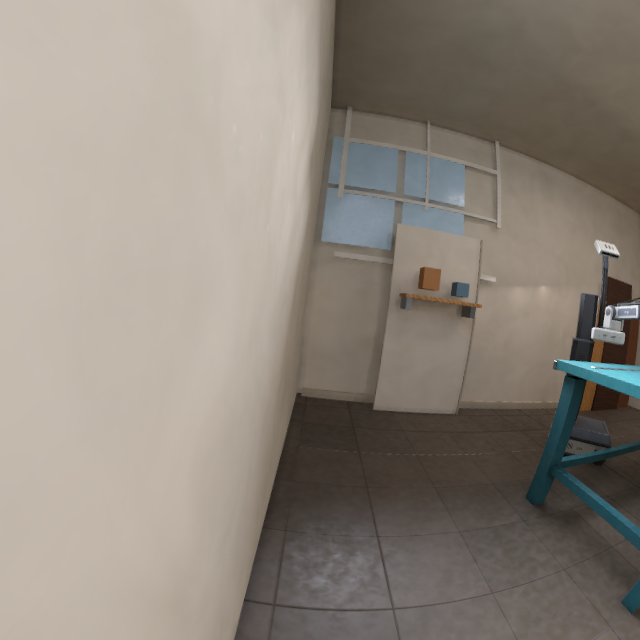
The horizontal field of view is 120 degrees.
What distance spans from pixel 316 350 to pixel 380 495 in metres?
1.69

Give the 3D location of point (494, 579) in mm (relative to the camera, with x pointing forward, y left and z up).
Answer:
(752, -686, -1020)

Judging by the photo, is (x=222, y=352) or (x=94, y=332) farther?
(x=222, y=352)

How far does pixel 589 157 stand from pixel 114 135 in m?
4.18

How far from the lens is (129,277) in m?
0.19

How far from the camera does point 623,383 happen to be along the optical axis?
0.79 m

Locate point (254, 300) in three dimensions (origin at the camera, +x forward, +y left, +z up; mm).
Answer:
(634, 138, 41)

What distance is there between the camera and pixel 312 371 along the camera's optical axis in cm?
295.3

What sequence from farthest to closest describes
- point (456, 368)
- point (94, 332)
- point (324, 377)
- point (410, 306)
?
point (324, 377)
point (456, 368)
point (410, 306)
point (94, 332)

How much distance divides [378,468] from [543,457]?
98.5cm

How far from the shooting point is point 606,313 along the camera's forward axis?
5.081 feet

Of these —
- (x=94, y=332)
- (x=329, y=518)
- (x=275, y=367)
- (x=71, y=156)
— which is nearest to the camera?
(x=71, y=156)

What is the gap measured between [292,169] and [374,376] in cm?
239.0

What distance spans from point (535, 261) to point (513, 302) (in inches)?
22.85

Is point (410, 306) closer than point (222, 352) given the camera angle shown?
No

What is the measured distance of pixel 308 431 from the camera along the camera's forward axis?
212.3 centimetres

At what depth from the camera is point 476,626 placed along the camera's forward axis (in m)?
0.55

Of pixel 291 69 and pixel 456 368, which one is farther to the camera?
pixel 456 368

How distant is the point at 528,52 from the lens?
1237 millimetres

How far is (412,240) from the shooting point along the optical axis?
257.0cm

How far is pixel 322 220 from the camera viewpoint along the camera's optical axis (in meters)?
2.83

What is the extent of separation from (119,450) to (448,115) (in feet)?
11.39

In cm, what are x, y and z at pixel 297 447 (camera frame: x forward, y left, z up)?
(186.2, 14.6, -82.6)
